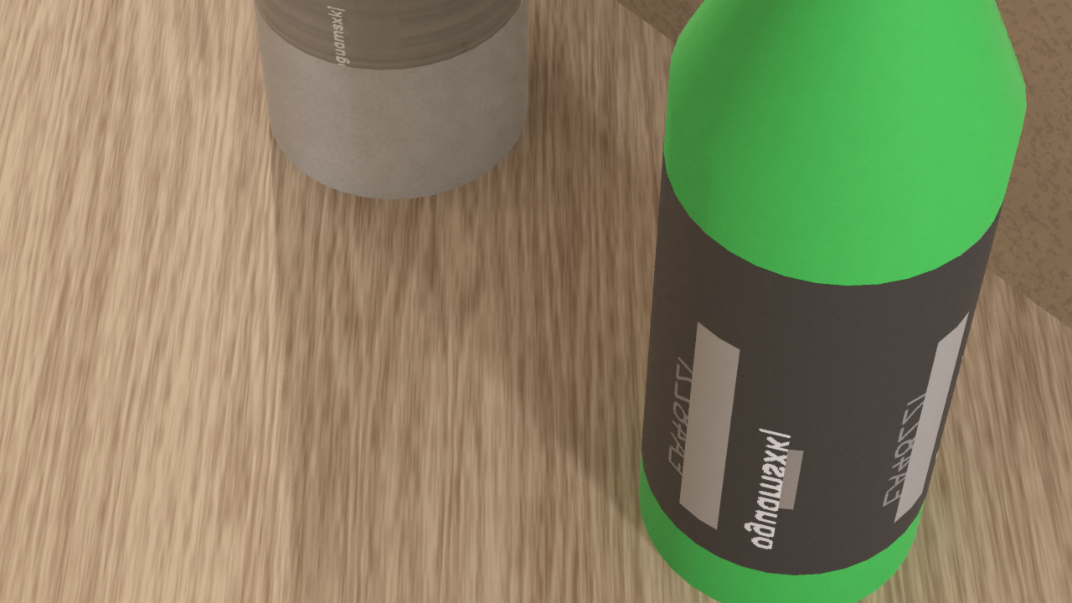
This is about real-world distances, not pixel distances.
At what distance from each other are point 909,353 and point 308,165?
173mm

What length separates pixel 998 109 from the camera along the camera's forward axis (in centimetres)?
31.2

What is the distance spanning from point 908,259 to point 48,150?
0.754 ft

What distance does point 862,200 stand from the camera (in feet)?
1.007

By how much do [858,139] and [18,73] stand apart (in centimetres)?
25.3

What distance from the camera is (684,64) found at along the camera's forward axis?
0.321m

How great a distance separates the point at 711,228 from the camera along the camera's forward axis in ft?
1.067

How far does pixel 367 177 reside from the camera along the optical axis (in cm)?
45.9

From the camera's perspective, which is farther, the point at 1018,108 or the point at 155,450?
the point at 155,450

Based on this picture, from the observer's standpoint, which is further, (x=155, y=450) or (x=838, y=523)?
(x=155, y=450)

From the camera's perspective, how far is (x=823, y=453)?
13.97 inches

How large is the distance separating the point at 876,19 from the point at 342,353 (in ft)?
0.573

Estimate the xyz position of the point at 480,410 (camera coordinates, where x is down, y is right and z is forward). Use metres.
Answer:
(0.022, -0.011, 0.427)

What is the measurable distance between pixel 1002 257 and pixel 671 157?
14.0 centimetres

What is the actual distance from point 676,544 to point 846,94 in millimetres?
124

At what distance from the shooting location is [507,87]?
0.457m

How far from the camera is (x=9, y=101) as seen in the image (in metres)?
0.483

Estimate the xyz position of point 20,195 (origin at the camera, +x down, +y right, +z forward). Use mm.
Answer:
(-24, -115, 464)

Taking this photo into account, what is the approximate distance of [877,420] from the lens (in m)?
0.350

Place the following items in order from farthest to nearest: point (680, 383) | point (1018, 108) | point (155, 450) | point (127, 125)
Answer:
point (127, 125)
point (155, 450)
point (680, 383)
point (1018, 108)

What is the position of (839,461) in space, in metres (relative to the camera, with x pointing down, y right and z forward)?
(0.027, 0.052, 0.357)

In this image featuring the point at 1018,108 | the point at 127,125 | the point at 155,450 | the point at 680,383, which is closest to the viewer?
the point at 1018,108
